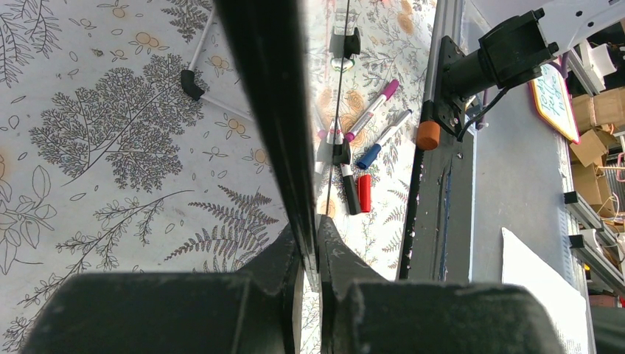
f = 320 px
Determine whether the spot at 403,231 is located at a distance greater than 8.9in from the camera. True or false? True
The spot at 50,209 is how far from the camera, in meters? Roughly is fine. 0.19m
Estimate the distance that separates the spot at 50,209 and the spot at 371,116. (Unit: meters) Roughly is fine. 0.32m
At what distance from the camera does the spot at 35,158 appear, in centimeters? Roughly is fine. 19cm
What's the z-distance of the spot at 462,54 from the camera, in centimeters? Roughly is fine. 58cm
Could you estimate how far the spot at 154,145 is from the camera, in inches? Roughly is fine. 9in
